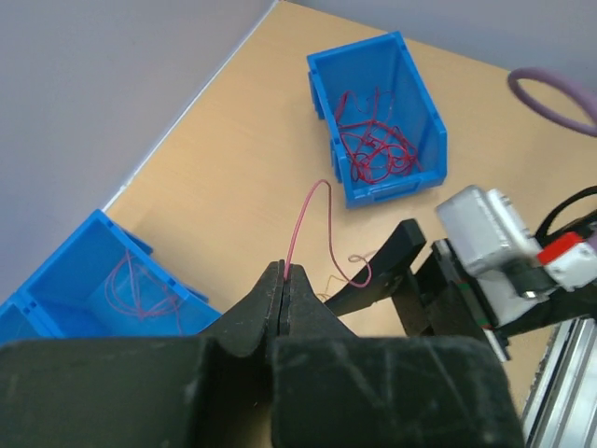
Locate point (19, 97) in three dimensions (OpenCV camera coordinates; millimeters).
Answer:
(-359, -168, 460)

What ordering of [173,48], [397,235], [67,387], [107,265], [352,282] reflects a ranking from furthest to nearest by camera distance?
[173,48] → [107,265] → [352,282] → [397,235] → [67,387]

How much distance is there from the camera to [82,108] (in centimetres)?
53.8

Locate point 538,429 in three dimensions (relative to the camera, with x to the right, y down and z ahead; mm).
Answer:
(295, 249, 448)

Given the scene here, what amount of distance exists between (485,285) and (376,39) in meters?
0.483

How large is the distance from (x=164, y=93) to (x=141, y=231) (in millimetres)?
252

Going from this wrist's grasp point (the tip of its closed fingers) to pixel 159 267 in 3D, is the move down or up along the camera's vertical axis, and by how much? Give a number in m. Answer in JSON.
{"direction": "down", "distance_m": 0.033}

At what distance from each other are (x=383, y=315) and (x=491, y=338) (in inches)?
12.77

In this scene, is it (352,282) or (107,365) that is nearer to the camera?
(107,365)

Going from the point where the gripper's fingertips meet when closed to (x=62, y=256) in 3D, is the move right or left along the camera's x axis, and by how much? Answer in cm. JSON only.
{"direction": "left", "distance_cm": 32.6}

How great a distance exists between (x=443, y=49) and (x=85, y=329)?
30.49 inches

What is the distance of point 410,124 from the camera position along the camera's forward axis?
0.582 m

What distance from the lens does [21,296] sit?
1.581ft

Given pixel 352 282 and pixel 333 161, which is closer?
pixel 352 282

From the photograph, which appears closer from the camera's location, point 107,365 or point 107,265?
point 107,365

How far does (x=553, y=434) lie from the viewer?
1.449ft

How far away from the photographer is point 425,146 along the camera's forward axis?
0.545 m

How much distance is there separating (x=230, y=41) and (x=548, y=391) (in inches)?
31.44

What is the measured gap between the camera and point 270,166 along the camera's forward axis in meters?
0.640

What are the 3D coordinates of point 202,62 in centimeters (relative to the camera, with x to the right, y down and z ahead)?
(-19.0, -32.3, 70.0)

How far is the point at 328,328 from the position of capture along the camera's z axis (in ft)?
0.266

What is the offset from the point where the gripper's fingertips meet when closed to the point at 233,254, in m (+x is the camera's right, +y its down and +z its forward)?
(-0.103, 0.024, 0.438)

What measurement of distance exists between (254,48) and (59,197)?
46.9 centimetres

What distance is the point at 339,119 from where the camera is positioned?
64.8cm

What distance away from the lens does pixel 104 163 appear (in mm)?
617

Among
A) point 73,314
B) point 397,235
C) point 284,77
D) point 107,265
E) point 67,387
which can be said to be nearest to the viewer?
point 67,387

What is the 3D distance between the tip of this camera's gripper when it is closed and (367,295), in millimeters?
144
